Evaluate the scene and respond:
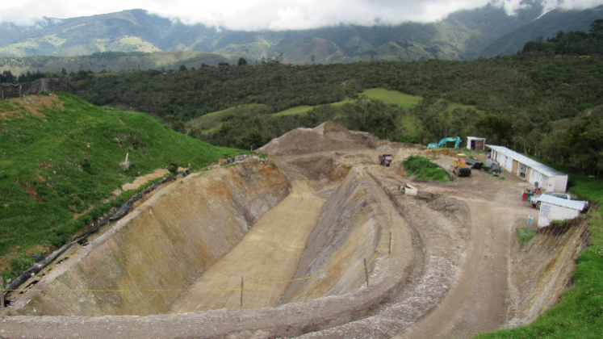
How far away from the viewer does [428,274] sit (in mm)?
16891

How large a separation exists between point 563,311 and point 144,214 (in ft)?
75.3

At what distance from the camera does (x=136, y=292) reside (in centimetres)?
1900

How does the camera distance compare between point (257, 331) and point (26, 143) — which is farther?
point (26, 143)

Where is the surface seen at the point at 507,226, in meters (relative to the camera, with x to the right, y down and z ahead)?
(13.75, 3.80, 22.69)

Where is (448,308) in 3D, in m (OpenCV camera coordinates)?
(6.06, 5.74, 14.02)

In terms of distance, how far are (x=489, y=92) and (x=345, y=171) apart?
52205mm

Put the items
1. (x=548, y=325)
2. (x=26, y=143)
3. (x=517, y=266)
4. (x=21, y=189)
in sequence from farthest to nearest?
(x=26, y=143) → (x=21, y=189) → (x=517, y=266) → (x=548, y=325)

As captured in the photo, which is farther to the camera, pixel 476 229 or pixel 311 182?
pixel 311 182

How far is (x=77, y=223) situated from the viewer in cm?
2169

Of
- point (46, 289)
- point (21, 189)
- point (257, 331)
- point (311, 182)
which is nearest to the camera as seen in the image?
point (257, 331)

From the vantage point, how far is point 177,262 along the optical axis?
919 inches

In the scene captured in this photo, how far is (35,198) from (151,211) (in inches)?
272

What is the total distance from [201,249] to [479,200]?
22716mm

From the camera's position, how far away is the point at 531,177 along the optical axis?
104 feet

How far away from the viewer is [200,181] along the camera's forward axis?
106 ft

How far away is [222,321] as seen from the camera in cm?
1291

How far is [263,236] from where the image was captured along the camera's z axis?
31.5 meters

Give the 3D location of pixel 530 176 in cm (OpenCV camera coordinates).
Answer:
(2153, 64, 3191)

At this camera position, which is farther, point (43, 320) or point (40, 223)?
point (40, 223)

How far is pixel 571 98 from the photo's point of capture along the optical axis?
66.6m

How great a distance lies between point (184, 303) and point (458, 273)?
1554cm

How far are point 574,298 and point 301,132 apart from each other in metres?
52.6
